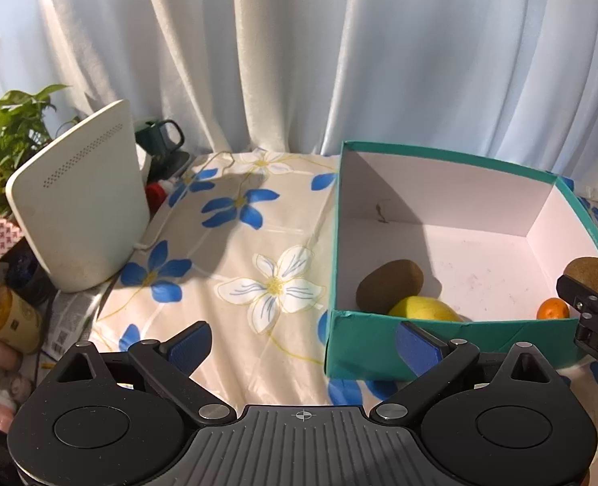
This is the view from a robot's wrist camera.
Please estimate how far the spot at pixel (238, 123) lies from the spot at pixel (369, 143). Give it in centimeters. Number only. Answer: 27.8
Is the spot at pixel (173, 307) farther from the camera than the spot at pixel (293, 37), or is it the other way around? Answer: spot at pixel (293, 37)
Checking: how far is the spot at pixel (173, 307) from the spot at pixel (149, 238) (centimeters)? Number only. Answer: 12.6
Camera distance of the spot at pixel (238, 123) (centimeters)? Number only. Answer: 48.4
